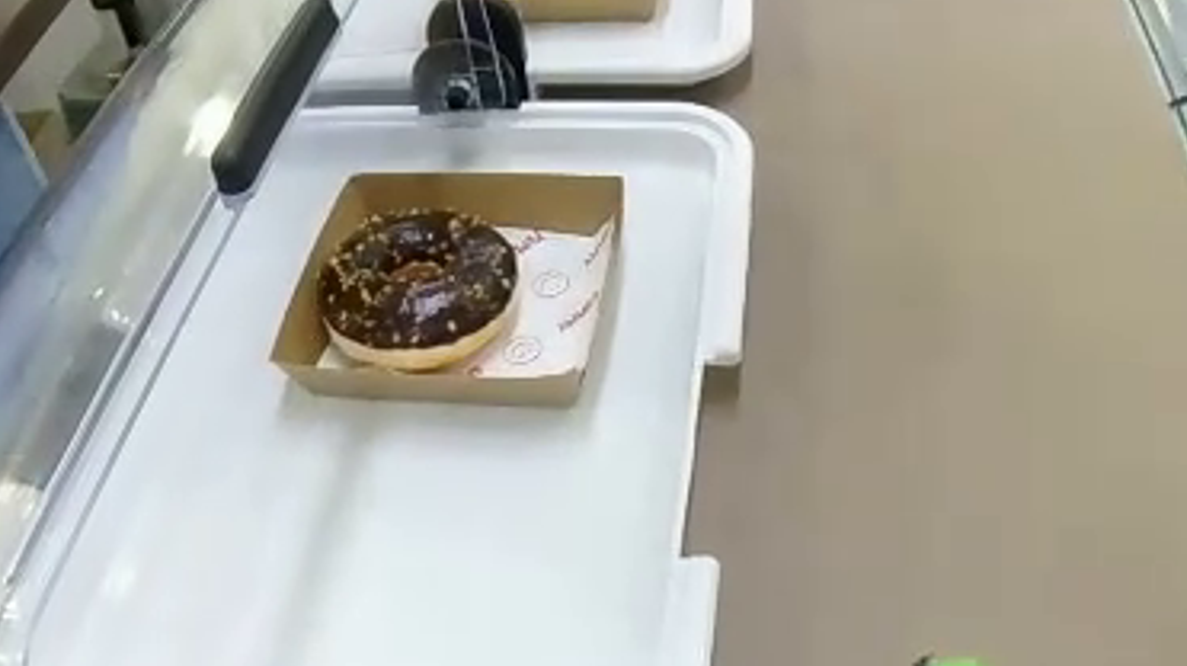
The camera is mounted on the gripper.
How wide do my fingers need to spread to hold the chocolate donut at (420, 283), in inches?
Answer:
3.5 inches
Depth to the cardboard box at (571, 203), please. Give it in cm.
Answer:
56.2 centimetres
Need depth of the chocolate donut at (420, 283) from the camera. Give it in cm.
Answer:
51.2 centimetres
